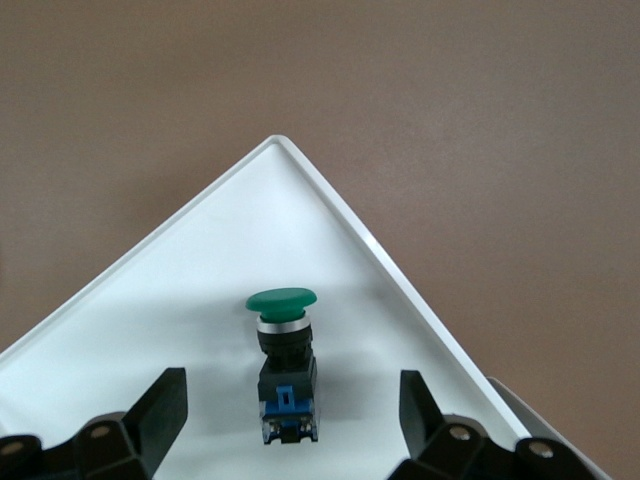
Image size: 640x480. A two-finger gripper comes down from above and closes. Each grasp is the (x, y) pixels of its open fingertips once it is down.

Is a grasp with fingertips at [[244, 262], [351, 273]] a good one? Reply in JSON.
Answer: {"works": false, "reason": "slips"}

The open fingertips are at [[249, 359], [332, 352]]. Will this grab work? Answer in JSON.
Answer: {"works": true}

